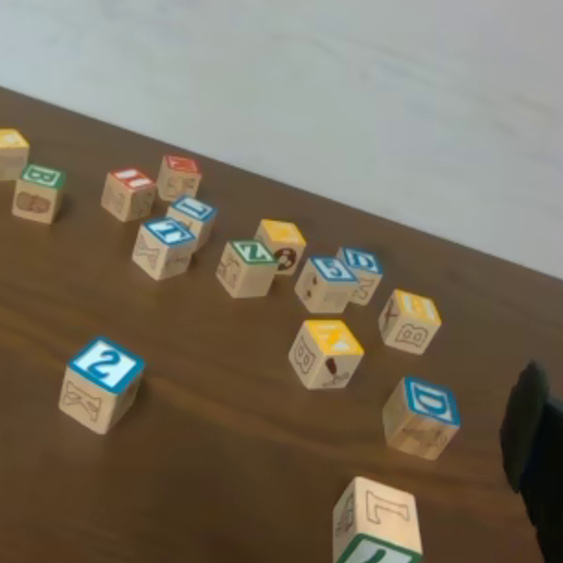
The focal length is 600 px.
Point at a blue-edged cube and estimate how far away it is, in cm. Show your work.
Position in the image: (422, 416)
Endpoints: (385, 408), (458, 430)
Size in the image = sqrt((458 - 385)^2 + (430 - 408)^2) = 76 px
Real size ≈ 4.1 cm
Distance = focal length * real size / size in the image = 600 * 4.1 / 76 = 32.4 cm
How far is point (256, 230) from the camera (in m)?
0.520
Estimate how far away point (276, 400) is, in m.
0.352
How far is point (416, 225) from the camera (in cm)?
61.1
